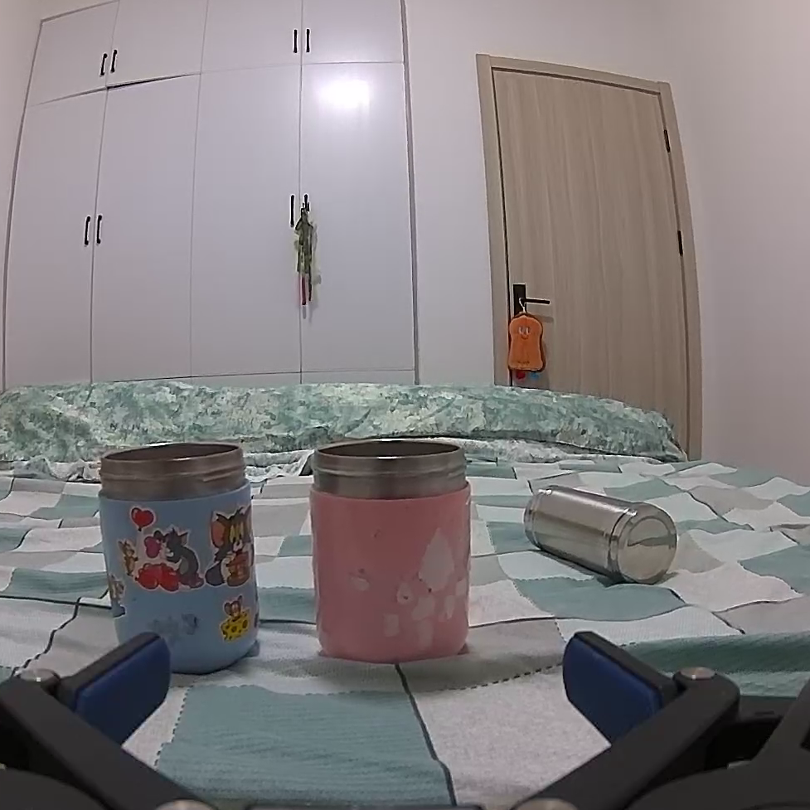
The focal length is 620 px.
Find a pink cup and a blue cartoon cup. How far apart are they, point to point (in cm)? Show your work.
Pink cup: pixel (388, 502), depth ≈ 28.5 cm
Blue cartoon cup: pixel (176, 506), depth ≈ 28.7 cm
Offset across the image ≈ 10.1 cm
Depth offset = 28.7 − 28.5 = 0.2 cm
Distance = √(offset across the image² + depth offset²) = √(10.1² + 0.2²) = 10.1 cm
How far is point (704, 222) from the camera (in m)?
2.236
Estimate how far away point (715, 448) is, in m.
2.341
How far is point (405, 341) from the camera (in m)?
2.332
